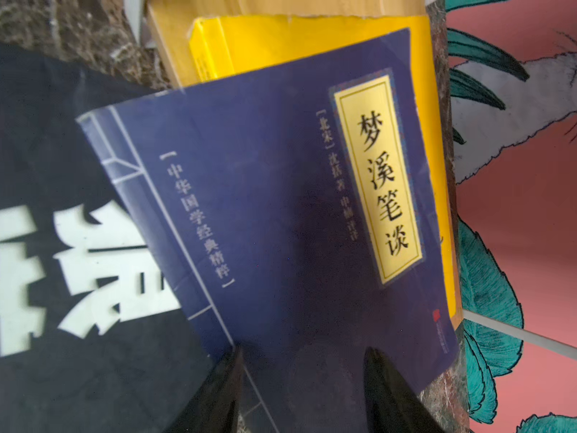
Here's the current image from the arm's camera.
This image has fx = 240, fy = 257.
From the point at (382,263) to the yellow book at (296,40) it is 10.8 cm.
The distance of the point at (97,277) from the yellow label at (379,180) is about 13.0 cm.
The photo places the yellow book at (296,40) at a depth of 10.8 cm.
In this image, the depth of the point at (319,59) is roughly 10.2 cm.
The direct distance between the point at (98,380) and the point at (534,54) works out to 40.3 cm.
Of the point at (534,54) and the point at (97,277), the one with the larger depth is the point at (534,54).
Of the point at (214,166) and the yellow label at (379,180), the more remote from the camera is the yellow label at (379,180).
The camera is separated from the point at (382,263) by 12.9 cm.
